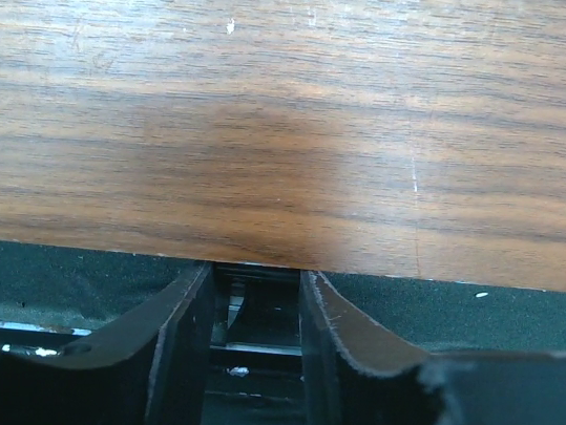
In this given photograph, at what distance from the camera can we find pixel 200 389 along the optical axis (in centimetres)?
12.1

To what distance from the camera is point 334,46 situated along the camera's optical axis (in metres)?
0.116

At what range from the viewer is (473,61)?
116 millimetres

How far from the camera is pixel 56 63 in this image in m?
0.117

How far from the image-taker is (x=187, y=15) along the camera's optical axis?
0.372ft

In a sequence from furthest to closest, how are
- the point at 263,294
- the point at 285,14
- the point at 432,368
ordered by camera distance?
the point at 263,294
the point at 285,14
the point at 432,368

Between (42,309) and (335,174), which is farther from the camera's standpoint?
(42,309)

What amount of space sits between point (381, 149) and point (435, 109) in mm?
19

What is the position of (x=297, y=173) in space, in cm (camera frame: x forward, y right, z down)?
(12.5, 0.4, -1.2)

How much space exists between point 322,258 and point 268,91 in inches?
2.14

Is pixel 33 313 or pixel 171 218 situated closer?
pixel 171 218

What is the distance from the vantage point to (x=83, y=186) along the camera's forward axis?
0.413 feet

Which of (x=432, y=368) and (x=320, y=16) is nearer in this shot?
(x=432, y=368)

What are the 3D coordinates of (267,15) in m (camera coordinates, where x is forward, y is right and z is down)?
(0.114, -0.004, -0.055)

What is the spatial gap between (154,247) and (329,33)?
84 mm

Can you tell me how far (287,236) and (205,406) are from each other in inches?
2.68

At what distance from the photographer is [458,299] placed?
0.156 metres

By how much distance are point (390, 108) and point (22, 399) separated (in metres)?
0.110

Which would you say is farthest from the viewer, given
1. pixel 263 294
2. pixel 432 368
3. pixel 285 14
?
pixel 263 294

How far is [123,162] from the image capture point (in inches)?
4.88

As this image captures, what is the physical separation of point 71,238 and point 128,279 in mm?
30

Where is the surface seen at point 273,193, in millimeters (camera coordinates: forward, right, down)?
(126, -3, -6)

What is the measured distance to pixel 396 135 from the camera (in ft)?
0.400
